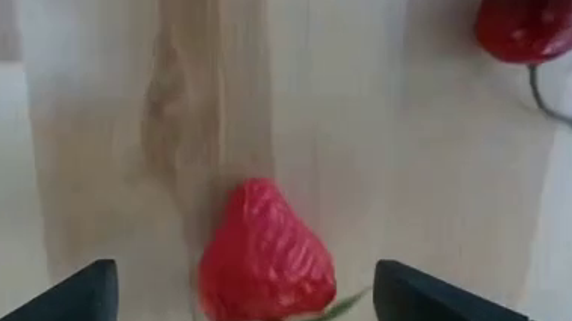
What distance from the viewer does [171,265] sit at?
12.6 centimetres

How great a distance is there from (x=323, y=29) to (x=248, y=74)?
2.1 cm

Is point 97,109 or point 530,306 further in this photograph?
point 530,306

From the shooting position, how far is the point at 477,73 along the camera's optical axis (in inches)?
5.34

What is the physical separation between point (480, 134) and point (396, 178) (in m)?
0.025

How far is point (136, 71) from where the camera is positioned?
114 mm

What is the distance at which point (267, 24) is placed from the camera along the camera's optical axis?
0.120 metres

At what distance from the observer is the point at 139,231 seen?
122mm

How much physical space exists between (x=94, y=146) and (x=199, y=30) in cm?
3.7

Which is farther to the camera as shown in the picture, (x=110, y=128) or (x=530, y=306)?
(x=530, y=306)

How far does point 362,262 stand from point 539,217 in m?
0.053

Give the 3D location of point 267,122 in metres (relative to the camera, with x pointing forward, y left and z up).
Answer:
(0.125, 0.005, 0.009)

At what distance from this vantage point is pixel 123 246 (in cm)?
12.1

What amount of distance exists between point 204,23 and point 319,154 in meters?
0.044

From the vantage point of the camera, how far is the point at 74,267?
119 mm

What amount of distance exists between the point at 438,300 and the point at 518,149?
0.235 ft

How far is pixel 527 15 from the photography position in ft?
0.378

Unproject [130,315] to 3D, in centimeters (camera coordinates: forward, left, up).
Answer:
(12.5, 4.2, -4.2)

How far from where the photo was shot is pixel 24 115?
4.32 inches

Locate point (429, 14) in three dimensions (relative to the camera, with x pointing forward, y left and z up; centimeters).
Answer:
(13.0, -3.4, 3.6)

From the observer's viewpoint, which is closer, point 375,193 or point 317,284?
point 317,284
